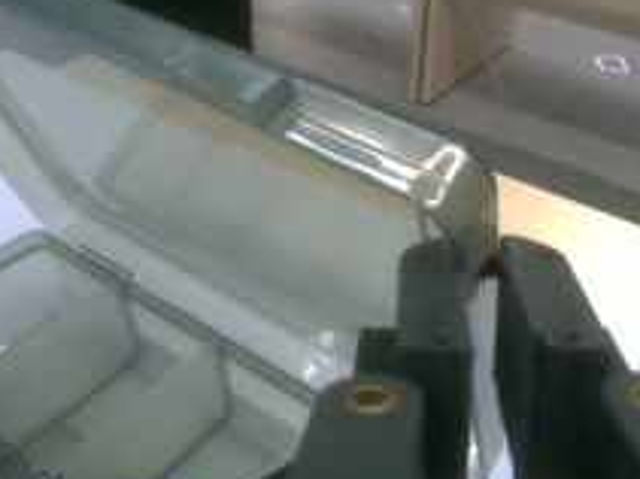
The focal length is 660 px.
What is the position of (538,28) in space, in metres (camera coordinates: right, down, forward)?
(0.767, -0.742, 2.240)

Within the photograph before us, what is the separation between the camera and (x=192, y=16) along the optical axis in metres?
1.320

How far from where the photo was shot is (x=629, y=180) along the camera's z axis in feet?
5.008

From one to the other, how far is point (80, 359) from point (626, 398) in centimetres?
22.1

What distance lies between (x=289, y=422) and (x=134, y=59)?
15.7 cm

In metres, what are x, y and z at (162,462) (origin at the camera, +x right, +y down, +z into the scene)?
(-0.051, 0.074, 0.228)

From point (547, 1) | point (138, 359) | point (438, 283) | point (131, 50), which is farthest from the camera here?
point (547, 1)

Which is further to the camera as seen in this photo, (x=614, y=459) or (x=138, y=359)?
(x=138, y=359)

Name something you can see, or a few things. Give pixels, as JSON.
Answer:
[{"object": "clear lid", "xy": [232, 171]}]

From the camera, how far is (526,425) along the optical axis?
0.077m

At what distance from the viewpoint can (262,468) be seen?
0.232m

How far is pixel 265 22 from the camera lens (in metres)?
2.227

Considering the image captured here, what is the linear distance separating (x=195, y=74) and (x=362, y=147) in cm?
3.2

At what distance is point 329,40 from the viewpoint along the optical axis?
6.952 feet

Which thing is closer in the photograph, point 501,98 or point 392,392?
point 392,392

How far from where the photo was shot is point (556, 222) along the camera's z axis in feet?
1.211

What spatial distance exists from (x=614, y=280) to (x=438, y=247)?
0.265 metres

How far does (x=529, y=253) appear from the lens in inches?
3.90
